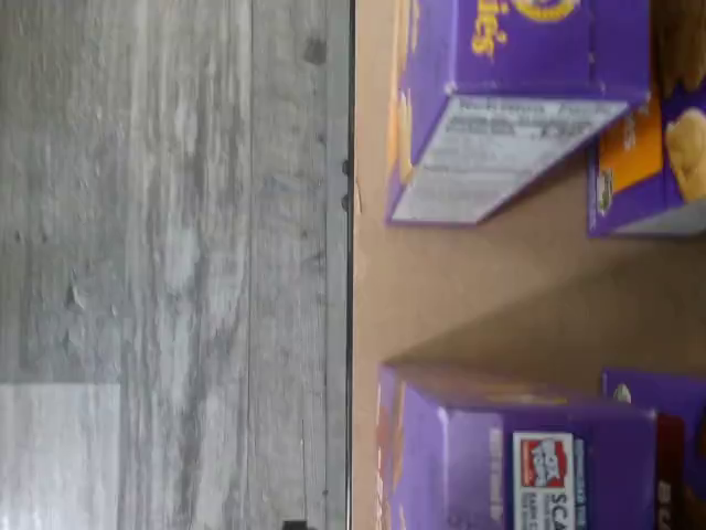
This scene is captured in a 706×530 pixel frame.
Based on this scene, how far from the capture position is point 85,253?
407 mm

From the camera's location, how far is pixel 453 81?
0.15m

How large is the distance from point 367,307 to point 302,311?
0.08 meters

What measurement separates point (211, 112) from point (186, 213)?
6.6 centimetres

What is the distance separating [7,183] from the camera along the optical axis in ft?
1.34

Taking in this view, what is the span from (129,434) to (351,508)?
0.487ft

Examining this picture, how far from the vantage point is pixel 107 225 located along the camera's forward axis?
1.342ft

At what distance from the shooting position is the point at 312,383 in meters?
0.41

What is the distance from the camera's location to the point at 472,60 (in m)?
0.15

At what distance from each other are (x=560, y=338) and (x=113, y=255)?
26.6cm

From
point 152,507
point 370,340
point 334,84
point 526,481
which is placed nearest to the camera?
point 526,481

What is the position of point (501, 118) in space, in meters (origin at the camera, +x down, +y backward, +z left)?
(-0.040, -0.168, -0.035)

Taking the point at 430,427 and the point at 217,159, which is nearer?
the point at 430,427

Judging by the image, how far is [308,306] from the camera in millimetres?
410

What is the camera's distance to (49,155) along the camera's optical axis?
41.2 cm

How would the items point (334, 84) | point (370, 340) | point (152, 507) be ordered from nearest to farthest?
point (370, 340) < point (152, 507) < point (334, 84)

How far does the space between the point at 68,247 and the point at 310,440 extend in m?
0.19

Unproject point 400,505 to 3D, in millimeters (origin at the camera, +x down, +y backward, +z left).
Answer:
(69, -203, -12)

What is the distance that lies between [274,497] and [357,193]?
189 millimetres

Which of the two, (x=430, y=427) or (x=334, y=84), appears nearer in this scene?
(x=430, y=427)

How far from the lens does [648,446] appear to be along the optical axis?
0.465 ft

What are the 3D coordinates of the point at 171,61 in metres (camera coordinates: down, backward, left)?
(-0.135, -0.420, 0.120)

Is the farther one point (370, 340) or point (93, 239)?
point (93, 239)
